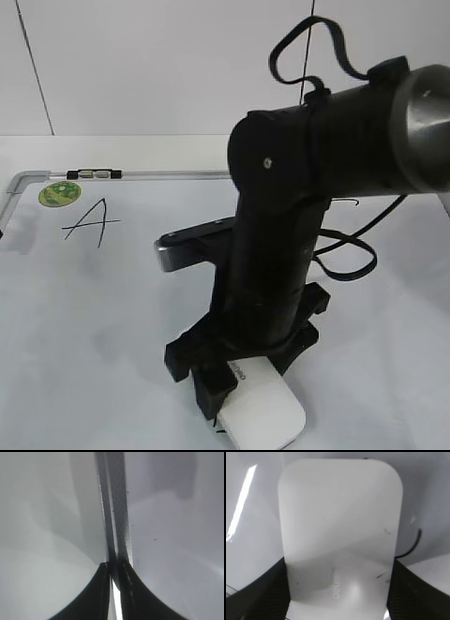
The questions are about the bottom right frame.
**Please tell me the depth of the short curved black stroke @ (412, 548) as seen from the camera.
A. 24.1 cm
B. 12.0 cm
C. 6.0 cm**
B

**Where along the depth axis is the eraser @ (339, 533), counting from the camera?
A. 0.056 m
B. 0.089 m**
B

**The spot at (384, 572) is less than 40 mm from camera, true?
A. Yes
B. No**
B

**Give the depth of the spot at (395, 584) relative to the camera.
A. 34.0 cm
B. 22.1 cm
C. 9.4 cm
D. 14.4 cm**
C

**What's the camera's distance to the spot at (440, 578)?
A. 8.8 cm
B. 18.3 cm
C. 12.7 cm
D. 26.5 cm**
C

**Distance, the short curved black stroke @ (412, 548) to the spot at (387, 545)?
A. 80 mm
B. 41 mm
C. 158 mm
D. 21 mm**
B

